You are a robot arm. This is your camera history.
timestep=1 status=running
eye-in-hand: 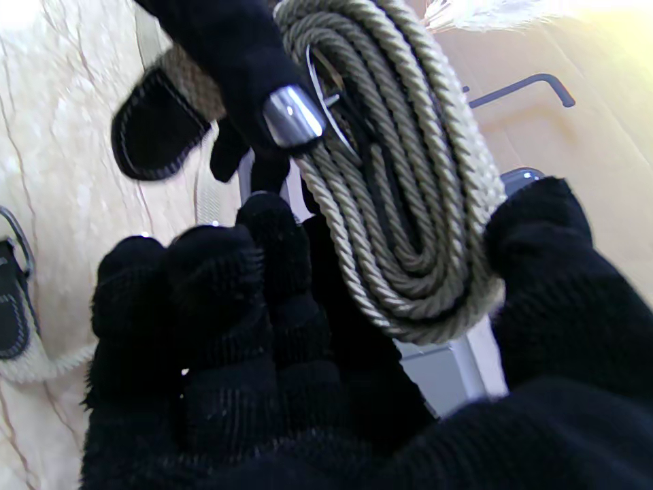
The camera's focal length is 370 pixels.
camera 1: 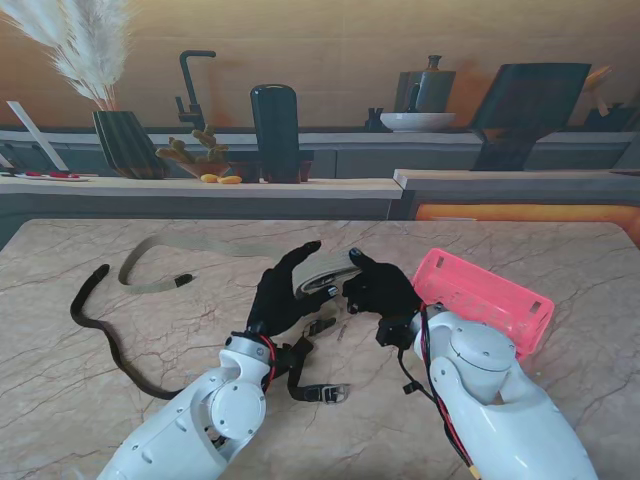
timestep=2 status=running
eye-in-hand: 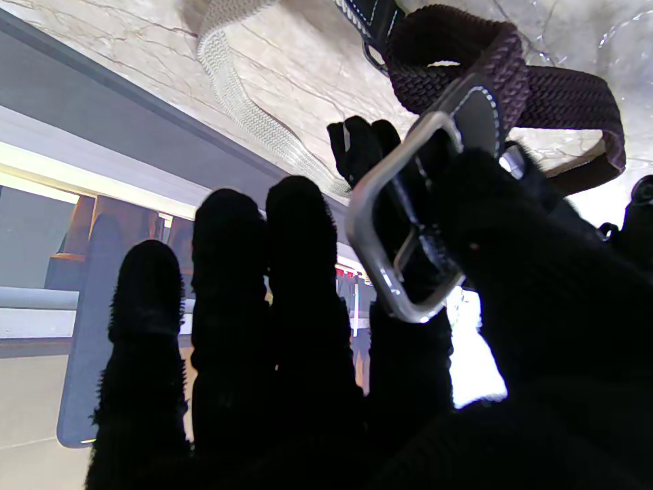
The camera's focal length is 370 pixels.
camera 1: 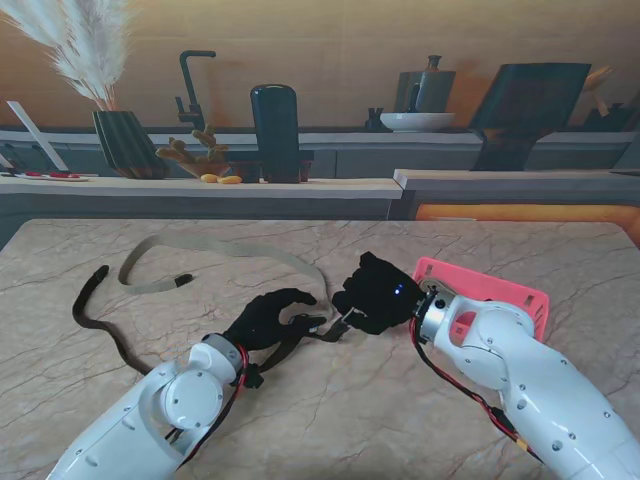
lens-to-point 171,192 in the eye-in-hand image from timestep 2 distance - 46.0 centimeters
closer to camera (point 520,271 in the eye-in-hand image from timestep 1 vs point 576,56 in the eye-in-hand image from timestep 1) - point 520,271 in the eye-in-hand image from timestep 1
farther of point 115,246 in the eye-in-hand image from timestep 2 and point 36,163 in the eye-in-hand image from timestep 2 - point 115,246 in the eye-in-hand image from timestep 2
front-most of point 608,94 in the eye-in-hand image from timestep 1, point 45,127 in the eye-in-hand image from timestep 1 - point 45,127 in the eye-in-hand image from timestep 1
